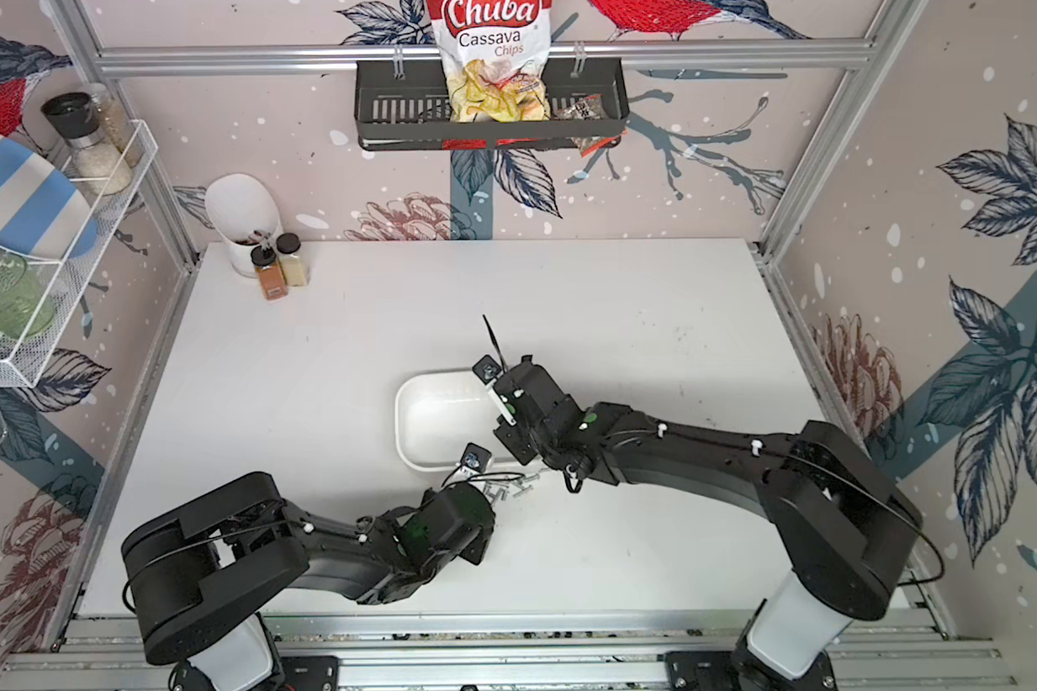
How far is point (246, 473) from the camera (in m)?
0.506
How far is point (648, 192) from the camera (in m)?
1.205
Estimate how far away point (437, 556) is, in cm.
69.7
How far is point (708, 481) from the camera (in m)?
0.541
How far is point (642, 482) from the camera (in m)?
0.611
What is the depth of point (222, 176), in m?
1.113
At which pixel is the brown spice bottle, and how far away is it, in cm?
(273, 283), 112.9 cm
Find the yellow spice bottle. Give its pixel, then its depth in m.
(291, 257), 1.121 m
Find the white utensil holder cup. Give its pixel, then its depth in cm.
(241, 208), 112.9 cm
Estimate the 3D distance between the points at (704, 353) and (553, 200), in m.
0.406
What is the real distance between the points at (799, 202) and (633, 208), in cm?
30.5
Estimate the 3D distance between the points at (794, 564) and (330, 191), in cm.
96.4
